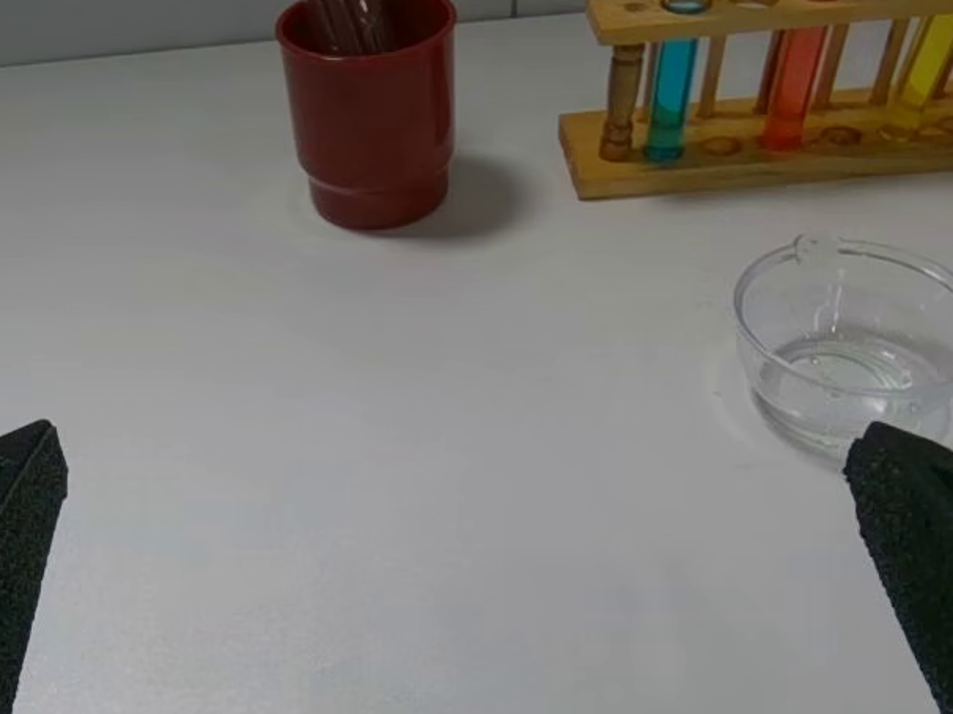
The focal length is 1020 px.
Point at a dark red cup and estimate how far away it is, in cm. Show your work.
Pixel: (373, 101)
Edges: (293, 122), (451, 93)
Size in the image = sqrt((451 - 293)^2 + (122 - 93)^2) = 161 px
Real size ≈ 7.3 cm
Distance = focal length * real size / size in the image = 1020 * 7.3 / 161 = 46.2 cm
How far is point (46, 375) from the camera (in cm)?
43.9
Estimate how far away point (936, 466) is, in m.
0.112
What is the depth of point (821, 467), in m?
0.372
